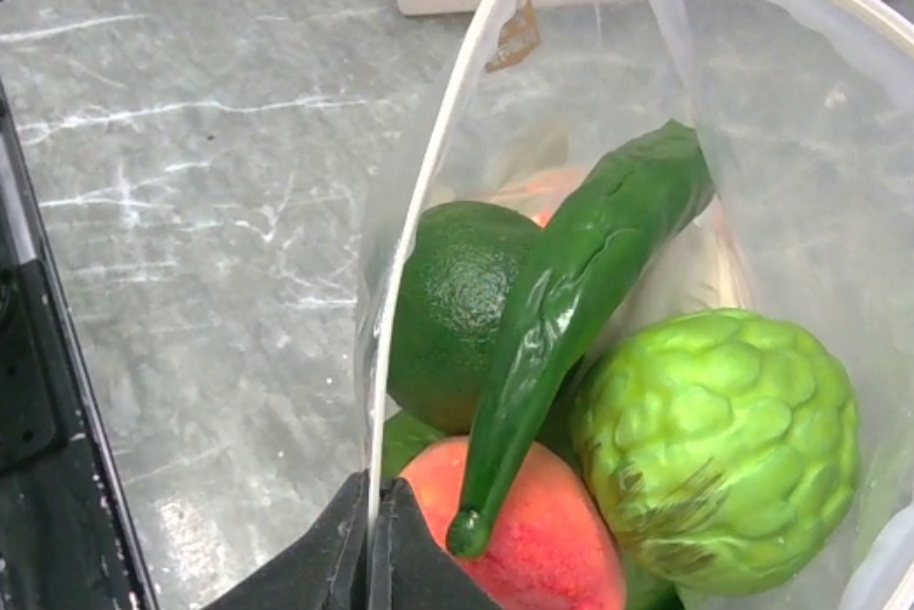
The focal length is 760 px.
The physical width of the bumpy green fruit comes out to 62 mm.
